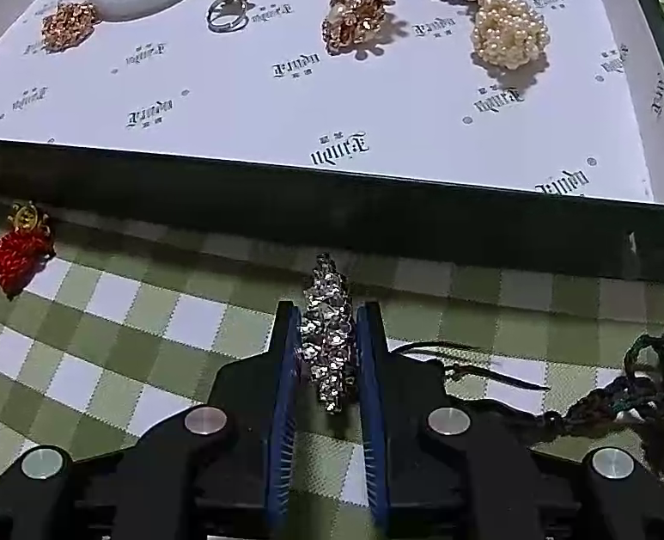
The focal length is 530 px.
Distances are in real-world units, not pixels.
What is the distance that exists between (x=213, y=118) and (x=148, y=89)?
0.039 metres

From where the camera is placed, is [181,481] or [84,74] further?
[84,74]

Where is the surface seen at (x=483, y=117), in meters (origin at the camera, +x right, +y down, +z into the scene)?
(0.052, -0.051, 0.170)

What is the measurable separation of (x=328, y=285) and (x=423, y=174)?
52 millimetres

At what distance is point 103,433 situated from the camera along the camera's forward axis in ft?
0.426

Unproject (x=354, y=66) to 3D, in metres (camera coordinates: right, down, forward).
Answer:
(0.009, -0.076, 0.190)

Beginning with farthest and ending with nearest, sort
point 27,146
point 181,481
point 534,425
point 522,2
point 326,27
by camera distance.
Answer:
point 326,27, point 522,2, point 27,146, point 534,425, point 181,481

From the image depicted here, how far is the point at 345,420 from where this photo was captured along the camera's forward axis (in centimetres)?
12.8

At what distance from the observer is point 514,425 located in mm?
117

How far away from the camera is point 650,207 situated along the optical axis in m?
0.104

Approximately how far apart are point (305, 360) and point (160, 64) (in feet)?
0.495

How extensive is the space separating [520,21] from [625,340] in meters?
0.114

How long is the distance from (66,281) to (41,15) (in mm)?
194

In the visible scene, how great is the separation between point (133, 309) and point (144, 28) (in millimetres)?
148

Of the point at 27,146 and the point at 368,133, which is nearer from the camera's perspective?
the point at 27,146

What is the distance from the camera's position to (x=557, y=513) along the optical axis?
67mm

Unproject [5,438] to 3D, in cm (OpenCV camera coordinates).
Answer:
(-9.5, 5.3, 13.0)

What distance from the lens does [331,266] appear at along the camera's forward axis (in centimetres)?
13.8

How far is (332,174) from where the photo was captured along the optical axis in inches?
4.64

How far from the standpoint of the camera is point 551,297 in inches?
5.38

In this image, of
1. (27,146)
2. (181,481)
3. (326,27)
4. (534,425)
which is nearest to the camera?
(181,481)

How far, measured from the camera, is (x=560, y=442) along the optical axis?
0.117 meters

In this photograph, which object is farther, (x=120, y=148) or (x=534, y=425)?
(x=120, y=148)
